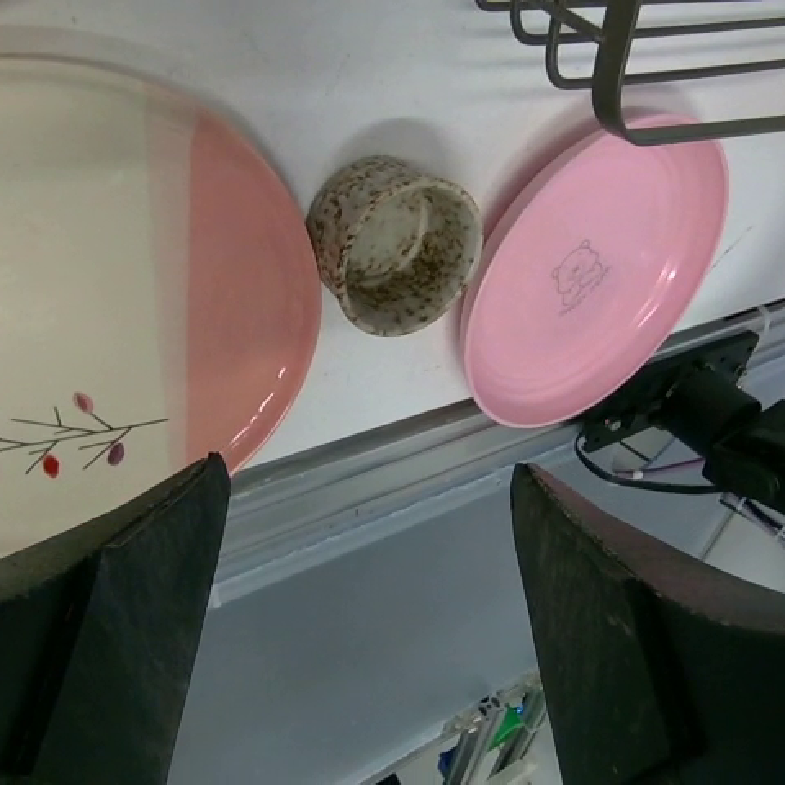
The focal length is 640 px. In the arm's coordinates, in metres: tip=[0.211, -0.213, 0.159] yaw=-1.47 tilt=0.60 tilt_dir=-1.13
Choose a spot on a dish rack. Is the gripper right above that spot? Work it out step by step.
Dish rack: pixel (571, 28)
Going straight down, the gripper lands at: (175, 237)
Gap right in the image ≈ 0.189 m
Gap up in the image ≈ 0.055 m
Image right, in the arm's axes = (cos(yaw), sin(yaw)) = (cos(-1.47), sin(-1.47)) = (0.101, -0.995)
Image up, in the arm's axes = (-sin(yaw), cos(yaw)) = (0.995, 0.101)
Move = gap right × image right + gap up × image up = 0.189 × (0.101, -0.995) + 0.055 × (0.995, 0.101) = (0.074, -0.182) m
New position = tip + move = (0.211, -0.213) + (0.074, -0.182) = (0.285, -0.395) m
Length of the move = √(0.074² + (-0.182)²) = 0.196 m
Lined up (within 0.02 m)? 0.196 ≥ 0.02, so no
